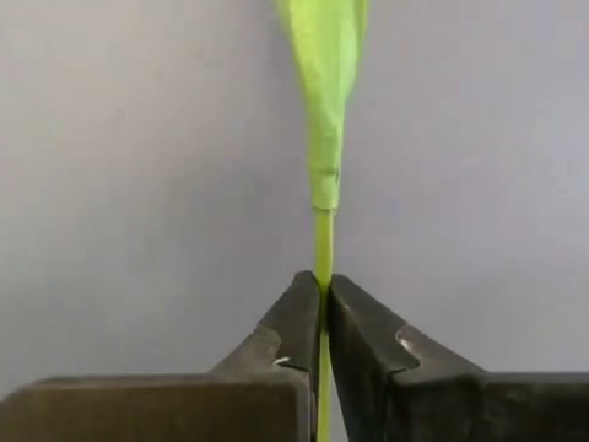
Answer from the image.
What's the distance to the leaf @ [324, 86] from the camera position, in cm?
9.1 centimeters
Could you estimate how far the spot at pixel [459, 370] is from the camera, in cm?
5.7 centimeters
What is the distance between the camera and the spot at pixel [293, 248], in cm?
14.9 centimeters
